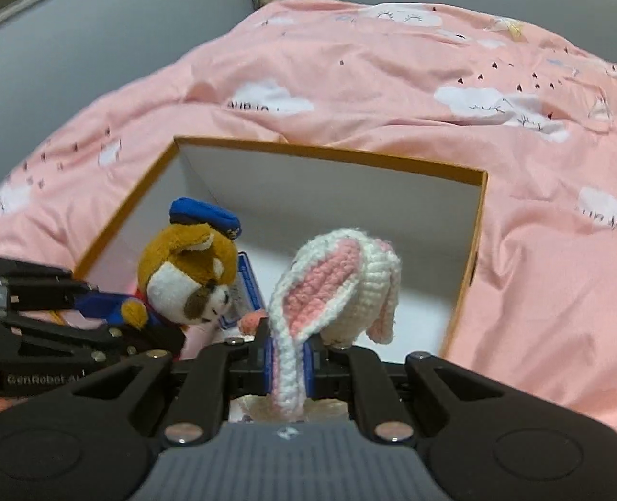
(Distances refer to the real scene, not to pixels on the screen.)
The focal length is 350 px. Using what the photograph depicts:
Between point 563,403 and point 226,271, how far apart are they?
0.240m

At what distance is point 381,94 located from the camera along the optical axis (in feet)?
1.600

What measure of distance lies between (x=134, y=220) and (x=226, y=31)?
6.388 ft

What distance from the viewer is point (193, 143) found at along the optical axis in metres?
0.330

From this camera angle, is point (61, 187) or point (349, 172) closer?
point (349, 172)

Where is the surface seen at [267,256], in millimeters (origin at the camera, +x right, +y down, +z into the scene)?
(-42, 6, 367)

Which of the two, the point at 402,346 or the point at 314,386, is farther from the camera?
the point at 402,346

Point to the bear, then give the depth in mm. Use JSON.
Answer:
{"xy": [189, 275], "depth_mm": 189}

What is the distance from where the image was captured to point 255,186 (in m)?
0.348

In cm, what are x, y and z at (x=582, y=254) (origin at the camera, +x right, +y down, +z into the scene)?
(24.3, 0.5, 25.0)

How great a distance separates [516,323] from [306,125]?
0.360 m

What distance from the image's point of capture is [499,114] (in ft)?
1.500

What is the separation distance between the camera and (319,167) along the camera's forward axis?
278 mm

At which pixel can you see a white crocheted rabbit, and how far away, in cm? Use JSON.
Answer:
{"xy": [338, 284], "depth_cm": 11.8}

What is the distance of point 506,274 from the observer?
11.31 inches

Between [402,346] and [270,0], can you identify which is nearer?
[402,346]

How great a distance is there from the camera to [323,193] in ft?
0.993

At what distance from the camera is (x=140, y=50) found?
1356 millimetres

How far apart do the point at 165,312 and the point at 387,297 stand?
12.4 centimetres
